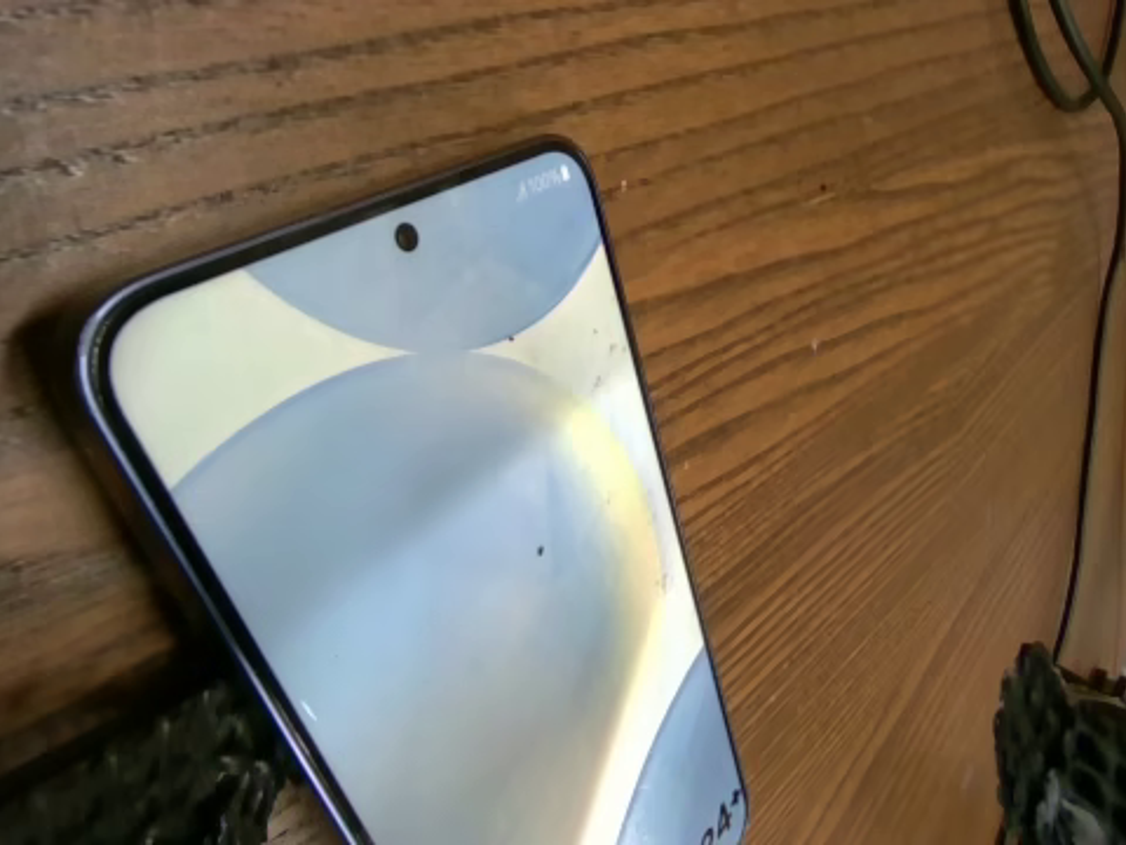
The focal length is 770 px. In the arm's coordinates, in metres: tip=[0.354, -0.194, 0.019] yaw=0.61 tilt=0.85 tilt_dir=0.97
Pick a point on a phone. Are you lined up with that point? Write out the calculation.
Phone: at (362, 397)
Going straight down, the gripper lands at: (489, 615)
Offset right in the picture ~ -0.019 m
Offset up in the picture ~ 0.036 m
Picture right, in the arm's axes = (cos(yaw), sin(yaw)) = (cos(0.61), sin(0.61)) = (0.820, 0.573)
Picture up, in the arm's axes = (-sin(yaw), cos(yaw)) = (-0.573, 0.820)
Move = offset right * picture right + offset up * picture up = -0.019 * (0.820, 0.573) + 0.036 * (-0.573, 0.820) = (-0.036, 0.019) m
Goal = tip + move = (0.354, -0.194) + (-0.036, 0.019) = (0.318, -0.175) m
Distance to move = sqrt((-0.036)**2 + 0.019**2) = 0.041 m
Lined up (within 0.02 m)? 0.041 >= 0.02, so no
